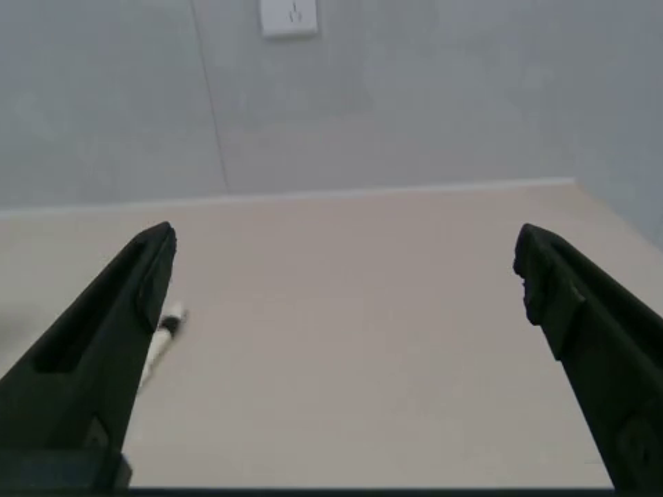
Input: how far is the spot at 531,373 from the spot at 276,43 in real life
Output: Approximately 56.9 centimeters
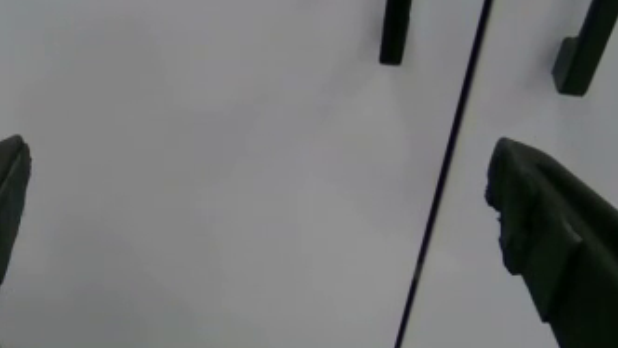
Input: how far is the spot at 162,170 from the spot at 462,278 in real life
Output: Approximately 19.8 centimeters
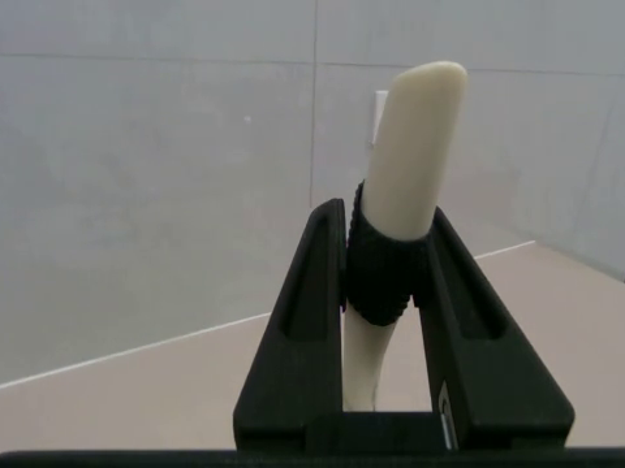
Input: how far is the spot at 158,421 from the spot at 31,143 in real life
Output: Approximately 34.8 centimeters
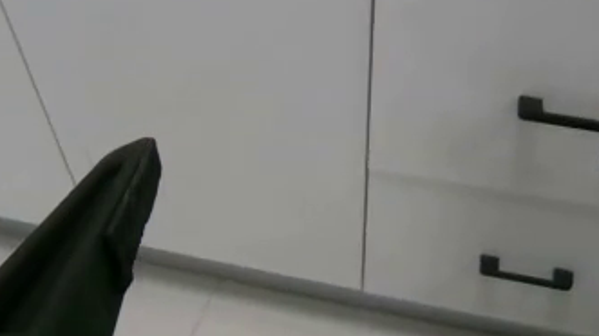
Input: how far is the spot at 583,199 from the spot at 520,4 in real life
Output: Approximately 21.7 centimeters
